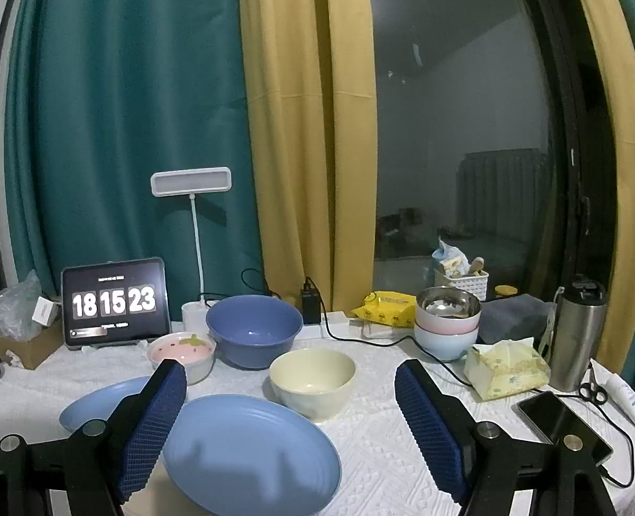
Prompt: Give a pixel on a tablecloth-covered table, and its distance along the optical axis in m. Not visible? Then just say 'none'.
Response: 378,510, 0.250 meters

